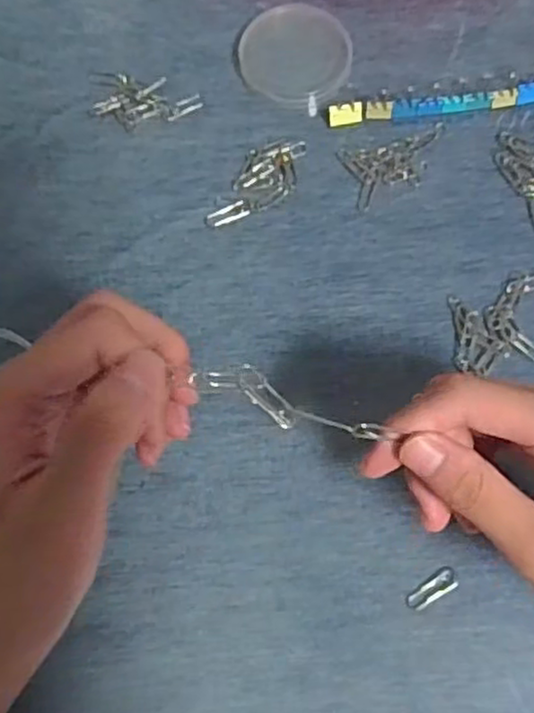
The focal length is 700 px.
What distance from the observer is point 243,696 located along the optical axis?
32.6cm

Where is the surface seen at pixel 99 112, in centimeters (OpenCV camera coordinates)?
(-10.0, -14.6, 42.6)

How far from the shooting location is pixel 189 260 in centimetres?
39.4

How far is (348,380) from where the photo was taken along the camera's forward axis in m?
0.368

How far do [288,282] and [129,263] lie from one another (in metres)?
0.089

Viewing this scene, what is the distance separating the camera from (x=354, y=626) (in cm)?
33.1

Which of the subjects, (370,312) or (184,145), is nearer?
(370,312)

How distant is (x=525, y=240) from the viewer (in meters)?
0.387

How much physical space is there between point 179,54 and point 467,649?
1.232 feet

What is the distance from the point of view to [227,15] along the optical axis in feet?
1.471

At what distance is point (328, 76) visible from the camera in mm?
426

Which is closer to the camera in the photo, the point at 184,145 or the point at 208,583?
the point at 208,583

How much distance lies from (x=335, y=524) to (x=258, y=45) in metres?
0.289

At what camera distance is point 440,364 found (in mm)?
367

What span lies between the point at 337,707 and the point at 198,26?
0.398m

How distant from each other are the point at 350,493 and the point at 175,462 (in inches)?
3.53

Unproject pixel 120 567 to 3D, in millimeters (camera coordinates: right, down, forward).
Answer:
(-70, 101, 343)

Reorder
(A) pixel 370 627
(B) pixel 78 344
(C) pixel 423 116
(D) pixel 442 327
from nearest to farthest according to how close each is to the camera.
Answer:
1. (B) pixel 78 344
2. (A) pixel 370 627
3. (D) pixel 442 327
4. (C) pixel 423 116

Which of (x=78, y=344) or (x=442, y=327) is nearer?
(x=78, y=344)

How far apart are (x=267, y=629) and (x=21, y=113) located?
0.328 meters

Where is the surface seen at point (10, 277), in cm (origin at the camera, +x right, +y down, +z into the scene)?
(-14.2, -4.4, 39.7)

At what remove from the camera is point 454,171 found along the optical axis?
0.405 m

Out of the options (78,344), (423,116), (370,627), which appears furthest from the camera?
(423,116)
